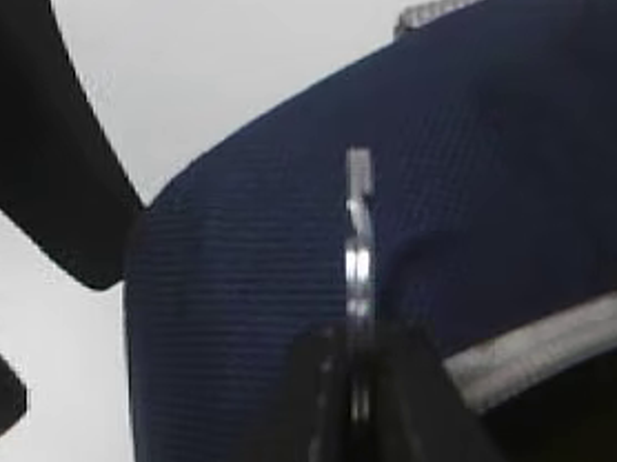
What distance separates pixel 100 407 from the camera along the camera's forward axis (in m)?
0.41

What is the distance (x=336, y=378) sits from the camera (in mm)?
103

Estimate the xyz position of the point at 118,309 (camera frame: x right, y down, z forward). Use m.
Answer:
(-0.076, 0.031, 0.444)

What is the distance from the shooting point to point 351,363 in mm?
106

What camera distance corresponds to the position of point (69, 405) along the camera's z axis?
0.42m

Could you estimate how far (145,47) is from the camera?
21.51 inches

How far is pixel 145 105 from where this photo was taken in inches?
20.45

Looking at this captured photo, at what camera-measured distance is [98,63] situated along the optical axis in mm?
544

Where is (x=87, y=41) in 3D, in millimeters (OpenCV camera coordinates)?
(-112, -97, 556)

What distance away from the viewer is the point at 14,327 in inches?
17.52

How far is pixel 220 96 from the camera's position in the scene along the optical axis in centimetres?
51.7
